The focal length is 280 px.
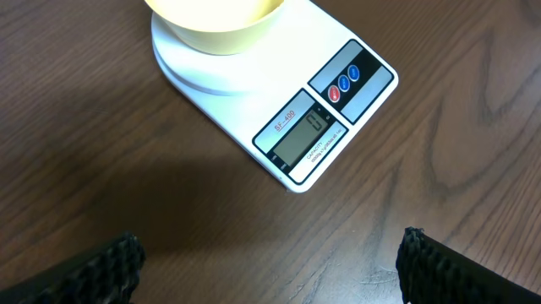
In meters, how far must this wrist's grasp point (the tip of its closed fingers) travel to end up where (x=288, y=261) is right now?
0.14

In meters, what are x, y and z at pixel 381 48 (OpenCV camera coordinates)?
(0.113, -0.107, 0.282)

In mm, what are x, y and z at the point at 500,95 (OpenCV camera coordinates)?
(228, -58, 272)

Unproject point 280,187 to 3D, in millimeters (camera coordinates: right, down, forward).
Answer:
(7, 30, 237)

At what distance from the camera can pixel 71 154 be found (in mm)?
238

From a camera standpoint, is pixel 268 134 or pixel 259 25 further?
pixel 268 134

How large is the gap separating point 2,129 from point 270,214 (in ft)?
0.82

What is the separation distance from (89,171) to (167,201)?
0.07 metres

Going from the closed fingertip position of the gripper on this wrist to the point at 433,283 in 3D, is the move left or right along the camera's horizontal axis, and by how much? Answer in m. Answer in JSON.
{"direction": "right", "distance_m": 0.048}

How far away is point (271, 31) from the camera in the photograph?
246mm

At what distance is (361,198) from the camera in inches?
9.35

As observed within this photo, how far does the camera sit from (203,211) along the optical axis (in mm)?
229

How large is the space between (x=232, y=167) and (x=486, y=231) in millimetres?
227

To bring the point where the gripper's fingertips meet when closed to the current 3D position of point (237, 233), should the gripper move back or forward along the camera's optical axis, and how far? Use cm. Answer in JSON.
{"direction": "forward", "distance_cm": 13.0}

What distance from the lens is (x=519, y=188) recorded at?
0.807 feet

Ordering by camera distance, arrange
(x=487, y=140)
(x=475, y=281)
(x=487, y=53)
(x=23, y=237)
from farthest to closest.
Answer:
(x=487, y=53)
(x=487, y=140)
(x=23, y=237)
(x=475, y=281)

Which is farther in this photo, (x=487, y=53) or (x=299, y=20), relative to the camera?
(x=487, y=53)

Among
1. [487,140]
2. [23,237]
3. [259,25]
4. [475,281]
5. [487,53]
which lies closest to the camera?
[475,281]

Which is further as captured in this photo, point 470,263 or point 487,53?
point 487,53

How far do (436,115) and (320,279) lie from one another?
188mm

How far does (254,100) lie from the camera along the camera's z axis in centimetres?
23.5

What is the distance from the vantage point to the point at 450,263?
0.240 feet

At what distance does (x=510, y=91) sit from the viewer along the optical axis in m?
0.27

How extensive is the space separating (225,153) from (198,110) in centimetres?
4.9

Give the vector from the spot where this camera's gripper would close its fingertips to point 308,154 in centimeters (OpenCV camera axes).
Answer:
(3.1, -3.2, 13.4)

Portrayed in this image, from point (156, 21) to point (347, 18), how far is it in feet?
0.63

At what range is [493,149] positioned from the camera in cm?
25.6
